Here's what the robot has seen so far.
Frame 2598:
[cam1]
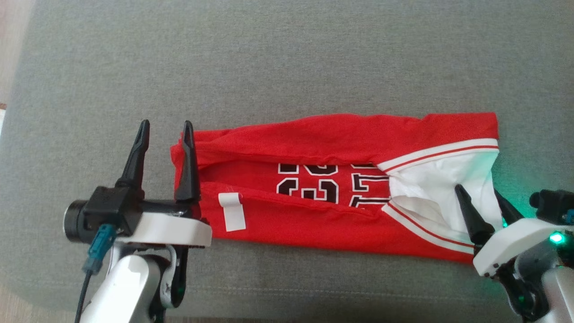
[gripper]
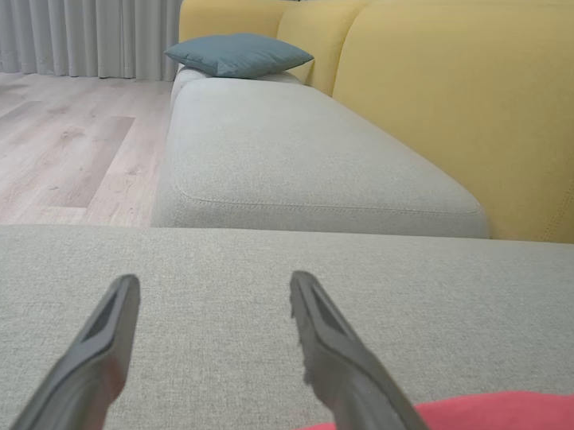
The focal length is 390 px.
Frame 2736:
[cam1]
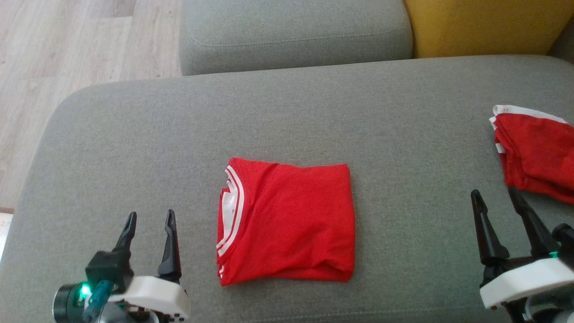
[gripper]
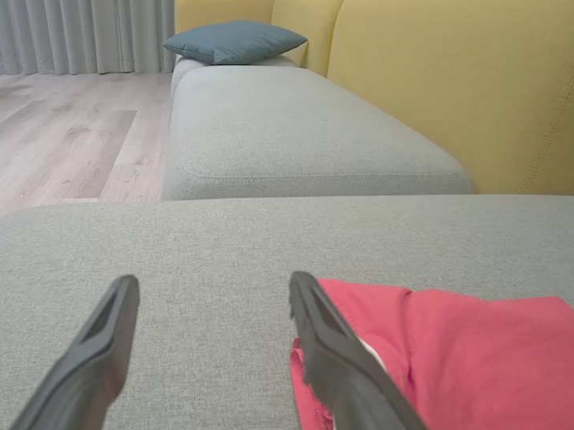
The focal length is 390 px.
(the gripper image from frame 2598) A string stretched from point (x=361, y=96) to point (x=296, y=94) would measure 0.2 meters.
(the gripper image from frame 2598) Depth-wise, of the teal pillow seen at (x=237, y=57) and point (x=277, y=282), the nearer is point (x=277, y=282).
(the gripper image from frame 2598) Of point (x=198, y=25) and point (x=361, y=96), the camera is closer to point (x=361, y=96).
